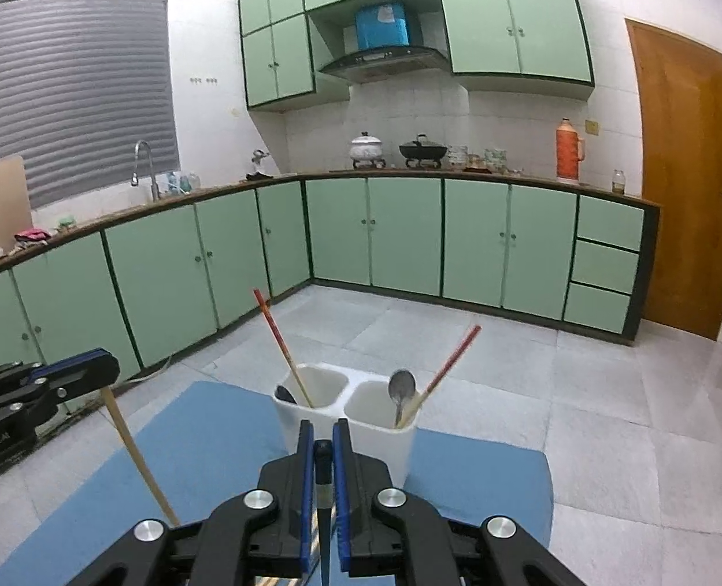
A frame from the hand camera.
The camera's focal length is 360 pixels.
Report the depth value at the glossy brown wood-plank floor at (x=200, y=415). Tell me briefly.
This image doesn't seem to have a glossy brown wood-plank floor in it.
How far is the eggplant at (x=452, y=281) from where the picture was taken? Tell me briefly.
I can't spot any eggplant.
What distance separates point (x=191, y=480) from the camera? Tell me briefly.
Looks like 0.37 m.
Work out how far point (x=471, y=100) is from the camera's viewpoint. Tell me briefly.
About 2.06 m.
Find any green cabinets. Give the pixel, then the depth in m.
(x=374, y=234), 2.18 m
